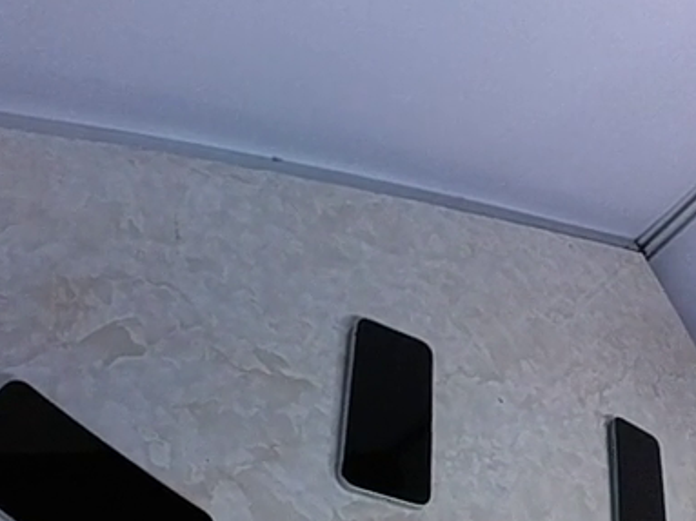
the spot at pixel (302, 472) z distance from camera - 0.40 m.
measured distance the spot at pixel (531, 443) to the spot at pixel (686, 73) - 0.48 m.
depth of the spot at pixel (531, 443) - 0.52 m.
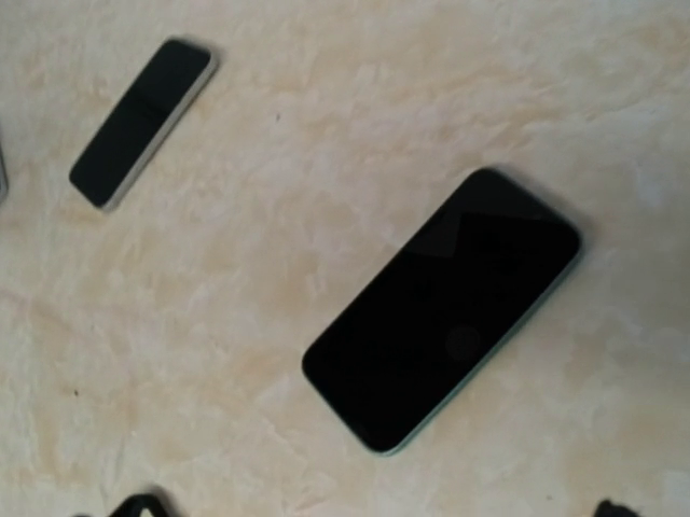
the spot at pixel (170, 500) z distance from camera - 0.29 m.
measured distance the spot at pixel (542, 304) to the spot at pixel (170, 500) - 0.23 m.
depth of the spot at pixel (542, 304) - 0.25 m.
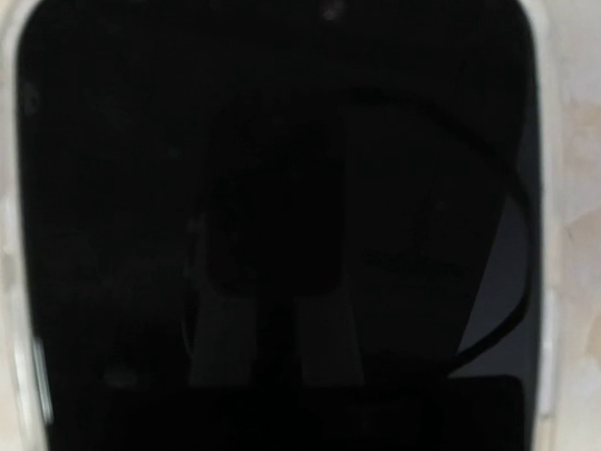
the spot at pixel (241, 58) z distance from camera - 0.27 m.
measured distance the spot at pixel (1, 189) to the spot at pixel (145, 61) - 0.11 m.
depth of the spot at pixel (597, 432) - 0.19 m.
